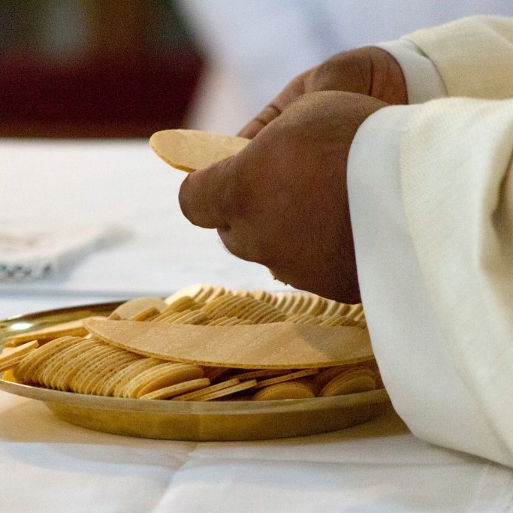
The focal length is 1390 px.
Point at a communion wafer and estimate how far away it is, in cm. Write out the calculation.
Position in the image: (239, 343)
Opposite edges: (89, 329), (370, 350)
Apparent size = sqrt((370 - 89)^2 + (350 - 329)^2) = 282 px
True size ≈ 13.2 cm
Distance = focal length * true size / apparent size = 1390 * 13.2 / 282 = 65.1 cm
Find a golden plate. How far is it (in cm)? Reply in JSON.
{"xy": [166, 410], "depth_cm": 60.8}
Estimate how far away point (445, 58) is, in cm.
84.2
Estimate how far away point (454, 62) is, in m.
0.84
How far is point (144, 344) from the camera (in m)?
0.65
